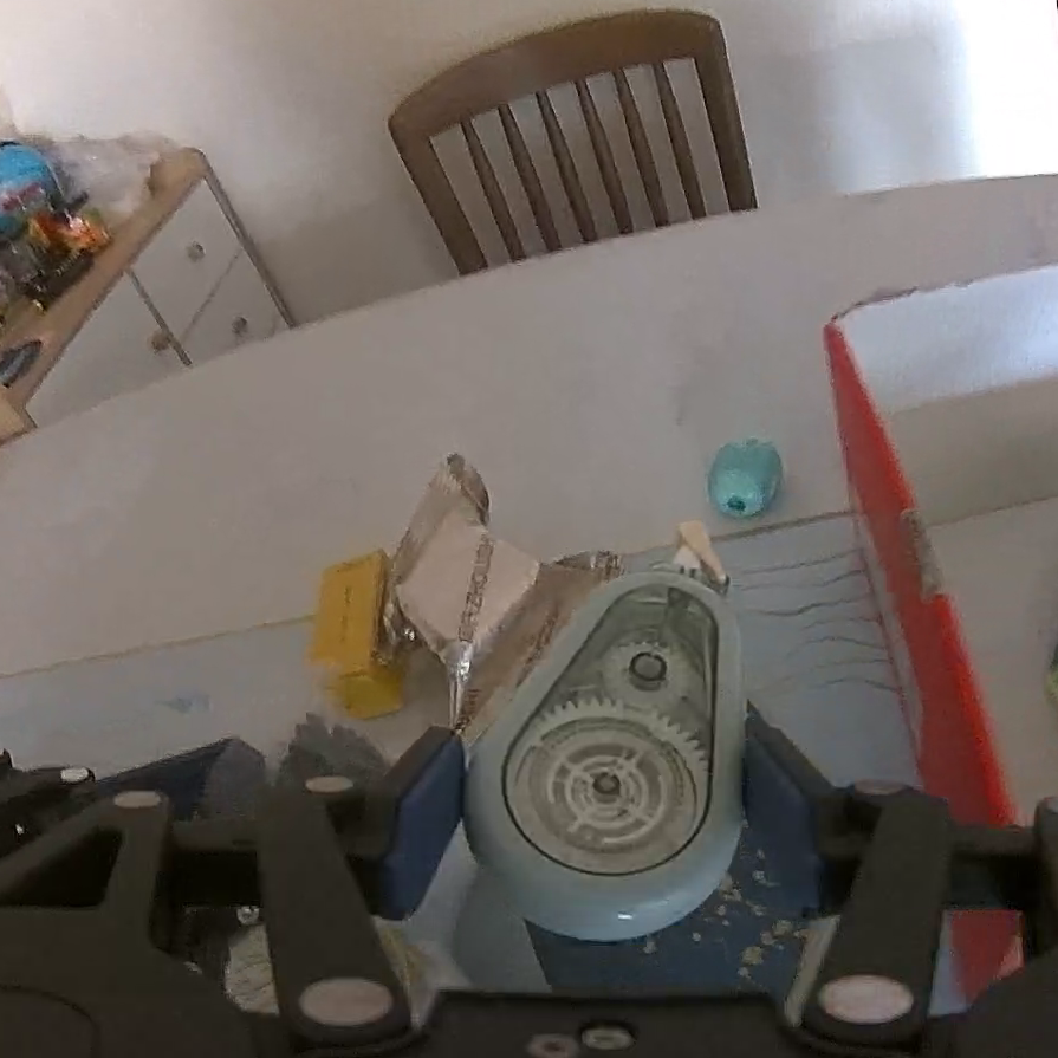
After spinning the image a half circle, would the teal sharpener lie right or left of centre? left
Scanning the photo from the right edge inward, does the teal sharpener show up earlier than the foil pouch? yes
